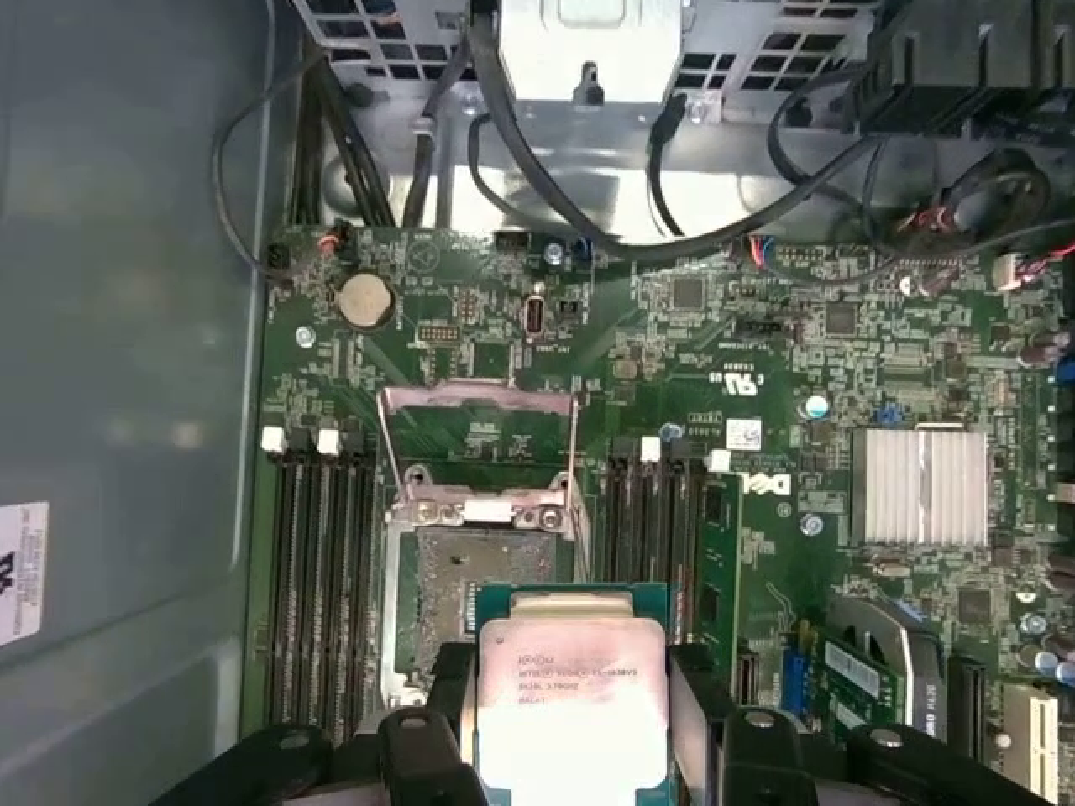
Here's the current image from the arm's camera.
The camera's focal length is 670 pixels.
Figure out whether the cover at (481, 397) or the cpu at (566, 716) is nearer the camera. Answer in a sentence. The cpu at (566, 716) and the cover at (481, 397) differ in depth, and the closer of them is the cpu.
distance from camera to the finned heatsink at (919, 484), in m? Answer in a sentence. The finned heatsink at (919, 484) sits 0.239 m from the camera.
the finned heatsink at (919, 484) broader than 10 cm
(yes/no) no
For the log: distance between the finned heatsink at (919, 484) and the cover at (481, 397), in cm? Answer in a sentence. The cover at (481, 397) lies at a distance from the finned heatsink at (919, 484) of about 16.3 cm.
